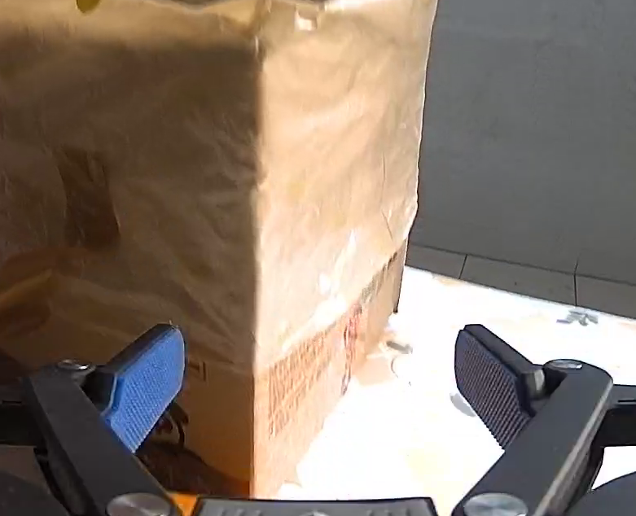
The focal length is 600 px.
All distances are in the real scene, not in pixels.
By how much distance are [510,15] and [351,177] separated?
4.108 ft

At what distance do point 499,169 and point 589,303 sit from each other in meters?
0.404

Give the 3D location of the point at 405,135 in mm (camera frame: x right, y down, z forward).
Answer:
(46, -64, 312)

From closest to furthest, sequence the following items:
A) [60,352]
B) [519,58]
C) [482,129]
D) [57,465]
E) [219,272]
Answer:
[57,465], [219,272], [60,352], [519,58], [482,129]

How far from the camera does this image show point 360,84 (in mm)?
227

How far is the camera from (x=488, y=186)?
1.507 m

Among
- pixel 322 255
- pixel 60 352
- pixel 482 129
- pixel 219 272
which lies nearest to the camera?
pixel 219 272

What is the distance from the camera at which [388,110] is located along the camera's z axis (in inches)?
10.75

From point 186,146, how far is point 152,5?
0.045 meters

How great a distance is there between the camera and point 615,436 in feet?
0.289

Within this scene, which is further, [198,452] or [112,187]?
[198,452]

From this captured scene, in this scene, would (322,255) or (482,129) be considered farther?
(482,129)

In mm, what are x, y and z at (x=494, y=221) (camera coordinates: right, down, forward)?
(460, -89, 1542)

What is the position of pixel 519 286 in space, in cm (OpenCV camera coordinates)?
(49.7, 7.7, 145.6)

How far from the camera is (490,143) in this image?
4.773 feet

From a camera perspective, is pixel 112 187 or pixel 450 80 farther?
pixel 450 80

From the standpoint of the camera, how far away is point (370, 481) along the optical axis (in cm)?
29.1

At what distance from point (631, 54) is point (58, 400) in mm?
1465

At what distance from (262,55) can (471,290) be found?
1.120 feet

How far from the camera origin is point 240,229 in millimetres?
188

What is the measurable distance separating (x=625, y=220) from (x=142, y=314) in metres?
1.461

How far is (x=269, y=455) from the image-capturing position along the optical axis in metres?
0.250

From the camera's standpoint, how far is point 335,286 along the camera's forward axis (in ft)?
0.855
